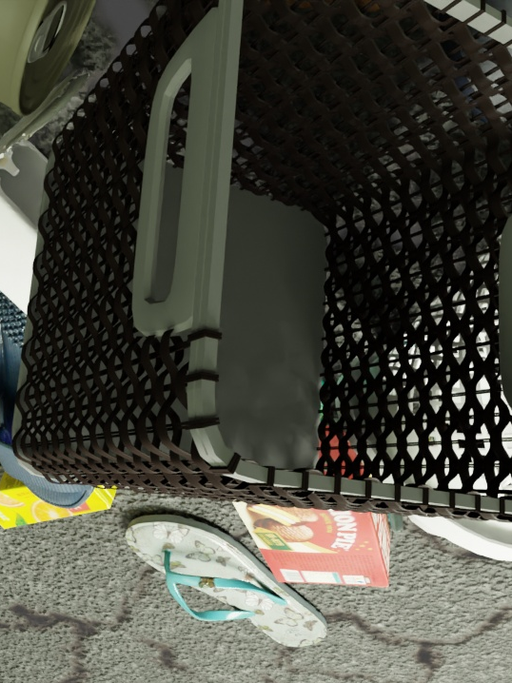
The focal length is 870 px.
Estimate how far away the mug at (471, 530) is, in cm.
76.5
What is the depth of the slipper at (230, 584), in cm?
94.2
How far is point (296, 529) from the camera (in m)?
0.750
